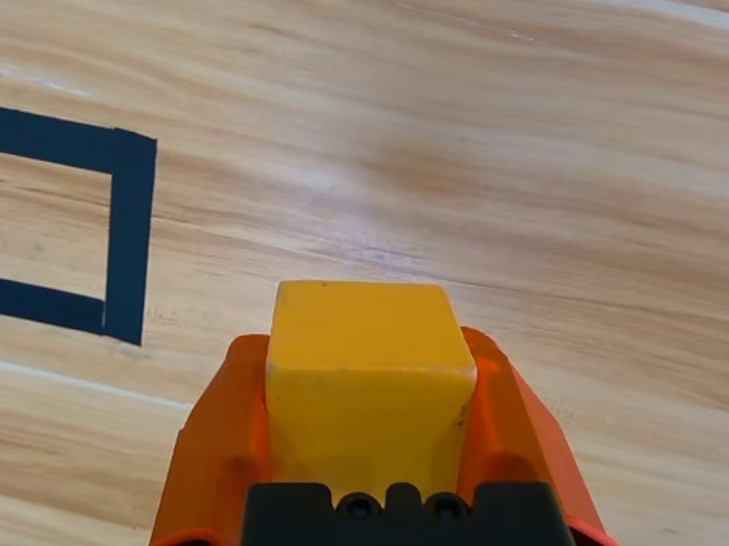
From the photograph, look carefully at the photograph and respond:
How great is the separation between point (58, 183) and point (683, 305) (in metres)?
0.285

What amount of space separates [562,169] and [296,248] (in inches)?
4.62

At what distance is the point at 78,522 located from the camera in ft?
1.102

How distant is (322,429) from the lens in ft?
0.395

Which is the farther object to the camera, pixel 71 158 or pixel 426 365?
pixel 71 158

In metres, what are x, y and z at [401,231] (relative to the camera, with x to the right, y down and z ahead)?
(0.016, -0.018, 0.269)

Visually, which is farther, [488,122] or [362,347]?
[488,122]

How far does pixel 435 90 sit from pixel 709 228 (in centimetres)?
12.7

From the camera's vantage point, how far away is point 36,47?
10.06 inches

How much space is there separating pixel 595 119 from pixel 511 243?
58 mm

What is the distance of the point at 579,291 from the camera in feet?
0.890

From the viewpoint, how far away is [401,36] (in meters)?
0.244

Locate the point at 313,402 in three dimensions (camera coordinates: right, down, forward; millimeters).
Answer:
(-10, 26, 117)

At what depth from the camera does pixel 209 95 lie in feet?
0.842

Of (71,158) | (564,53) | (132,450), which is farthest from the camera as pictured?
(132,450)

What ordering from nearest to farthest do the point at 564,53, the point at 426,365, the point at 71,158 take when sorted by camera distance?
the point at 426,365 < the point at 564,53 < the point at 71,158

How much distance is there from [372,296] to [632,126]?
163 millimetres

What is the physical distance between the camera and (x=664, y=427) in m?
0.289

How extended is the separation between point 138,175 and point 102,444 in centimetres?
15.1

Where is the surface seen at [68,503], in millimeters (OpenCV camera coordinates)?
(-171, 133, 332)

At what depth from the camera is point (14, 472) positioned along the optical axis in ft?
1.076

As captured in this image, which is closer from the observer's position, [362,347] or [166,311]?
[362,347]

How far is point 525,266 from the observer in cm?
26.9
